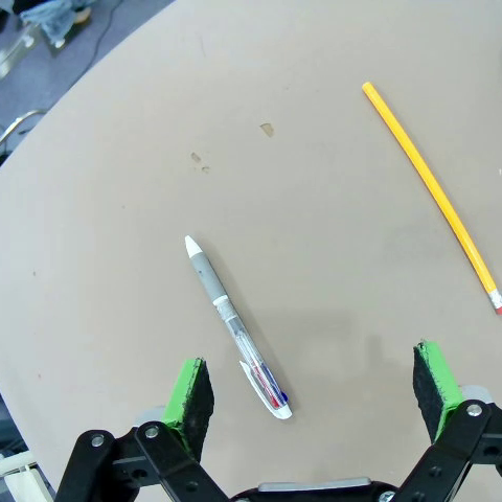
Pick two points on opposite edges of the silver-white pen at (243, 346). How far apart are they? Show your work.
Real span ≈ 13.9 cm
Edges: (185, 244), (284, 418)
Span in pixels = sqrt((284 - 185)^2 + (418 - 244)^2) = 200 px
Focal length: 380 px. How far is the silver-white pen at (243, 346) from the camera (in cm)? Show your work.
Distance = focal length * real span / span in pixels = 380 * 13.9 / 200 = 26.4 cm
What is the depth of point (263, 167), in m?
0.266
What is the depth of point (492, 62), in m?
0.246
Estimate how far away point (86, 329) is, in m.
0.278
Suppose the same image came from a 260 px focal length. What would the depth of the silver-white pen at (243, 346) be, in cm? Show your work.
Distance = focal length * real span / span in pixels = 260 * 13.9 / 200 = 18.1 cm
